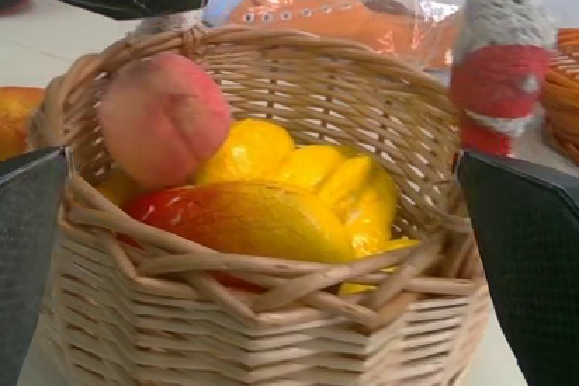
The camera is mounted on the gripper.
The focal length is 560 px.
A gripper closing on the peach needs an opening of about 6.1 cm.
